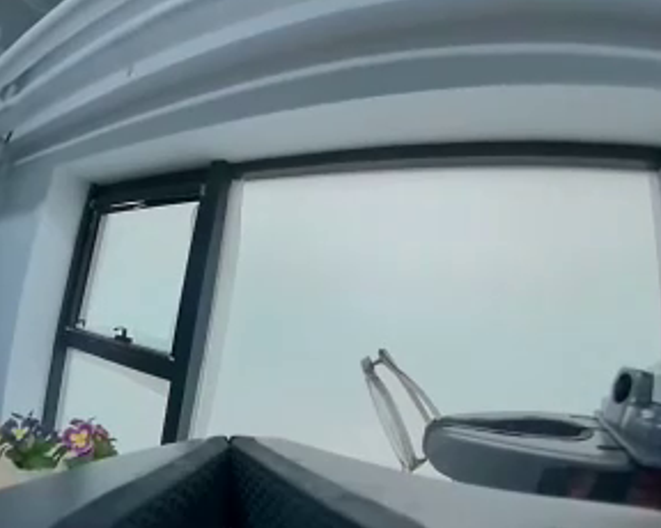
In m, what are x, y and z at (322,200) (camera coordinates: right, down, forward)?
(-0.026, -0.244, 1.359)

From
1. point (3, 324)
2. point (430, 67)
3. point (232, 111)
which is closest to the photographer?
point (430, 67)

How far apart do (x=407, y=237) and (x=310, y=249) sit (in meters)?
0.349

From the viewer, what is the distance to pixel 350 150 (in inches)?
51.74

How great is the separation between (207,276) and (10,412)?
1.279 meters

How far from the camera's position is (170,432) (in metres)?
1.125

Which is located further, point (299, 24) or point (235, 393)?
point (235, 393)

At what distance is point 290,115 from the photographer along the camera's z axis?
1.082 meters

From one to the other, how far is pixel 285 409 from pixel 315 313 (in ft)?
1.204

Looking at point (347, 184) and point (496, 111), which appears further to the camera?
point (347, 184)

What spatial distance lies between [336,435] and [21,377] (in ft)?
5.042

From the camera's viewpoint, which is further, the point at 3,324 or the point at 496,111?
the point at 3,324

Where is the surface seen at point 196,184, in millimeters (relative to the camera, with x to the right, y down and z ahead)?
(-574, -358, 1422)

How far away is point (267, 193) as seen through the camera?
1.418 m

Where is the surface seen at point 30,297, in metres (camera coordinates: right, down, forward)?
(-1.456, 0.163, 1.281)

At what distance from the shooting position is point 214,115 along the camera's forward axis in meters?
1.139

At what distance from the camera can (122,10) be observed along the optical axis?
35.57 inches

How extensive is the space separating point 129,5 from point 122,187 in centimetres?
95.4

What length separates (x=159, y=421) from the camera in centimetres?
124.6

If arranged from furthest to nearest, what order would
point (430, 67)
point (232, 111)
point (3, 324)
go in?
point (3, 324), point (232, 111), point (430, 67)

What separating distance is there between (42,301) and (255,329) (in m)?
1.168

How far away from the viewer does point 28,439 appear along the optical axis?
358mm

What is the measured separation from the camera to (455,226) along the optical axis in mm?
1229
